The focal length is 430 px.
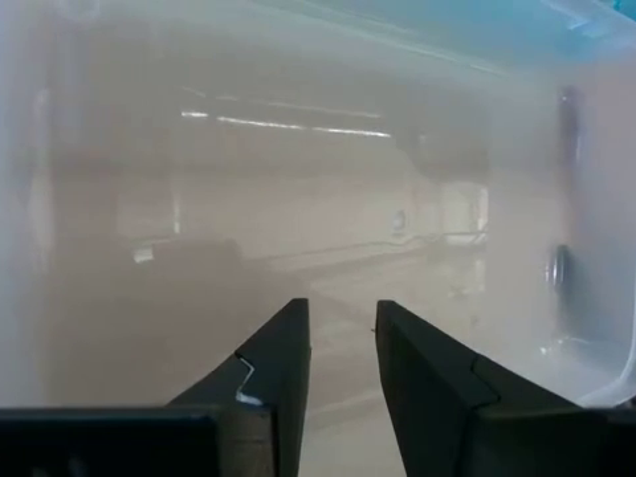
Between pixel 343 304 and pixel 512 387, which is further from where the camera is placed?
pixel 343 304

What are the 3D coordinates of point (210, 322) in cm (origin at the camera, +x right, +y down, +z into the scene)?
(-3.0, 2.3, 11.8)

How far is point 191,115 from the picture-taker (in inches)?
4.46

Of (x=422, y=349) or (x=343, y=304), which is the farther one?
(x=343, y=304)

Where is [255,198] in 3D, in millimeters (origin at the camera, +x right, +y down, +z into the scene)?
(-18, -12, 124)

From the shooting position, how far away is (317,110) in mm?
134

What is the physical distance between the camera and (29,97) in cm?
9.3

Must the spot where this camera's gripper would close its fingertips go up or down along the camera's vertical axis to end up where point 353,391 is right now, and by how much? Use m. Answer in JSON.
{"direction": "down", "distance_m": 0.031}

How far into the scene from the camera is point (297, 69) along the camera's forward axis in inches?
5.10

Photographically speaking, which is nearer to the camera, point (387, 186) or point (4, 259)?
point (4, 259)

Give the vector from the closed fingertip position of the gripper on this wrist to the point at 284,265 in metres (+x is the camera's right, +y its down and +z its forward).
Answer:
(-0.017, -0.012, 0.020)

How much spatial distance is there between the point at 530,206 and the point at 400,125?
0.275ft

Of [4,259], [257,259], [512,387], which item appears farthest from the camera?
[257,259]

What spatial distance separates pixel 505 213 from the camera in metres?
0.19

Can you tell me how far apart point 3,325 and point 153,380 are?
0.04m

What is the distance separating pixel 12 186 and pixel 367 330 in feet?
0.36

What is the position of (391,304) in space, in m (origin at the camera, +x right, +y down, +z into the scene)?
(0.018, 0.016, 0.103)

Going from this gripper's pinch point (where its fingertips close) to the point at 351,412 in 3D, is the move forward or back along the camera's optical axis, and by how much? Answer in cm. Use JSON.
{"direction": "forward", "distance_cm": 3.5}

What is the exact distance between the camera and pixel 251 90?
122mm

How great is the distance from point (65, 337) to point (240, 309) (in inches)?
1.75

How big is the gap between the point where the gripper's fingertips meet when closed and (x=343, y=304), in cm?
3.3

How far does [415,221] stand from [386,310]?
0.07 m

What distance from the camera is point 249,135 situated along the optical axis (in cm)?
12.2

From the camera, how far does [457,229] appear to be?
6.73 inches

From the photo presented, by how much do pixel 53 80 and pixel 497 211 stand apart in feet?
0.54

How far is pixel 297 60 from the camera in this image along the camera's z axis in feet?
0.42

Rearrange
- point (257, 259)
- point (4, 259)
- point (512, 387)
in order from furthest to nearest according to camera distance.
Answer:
point (257, 259) > point (4, 259) > point (512, 387)
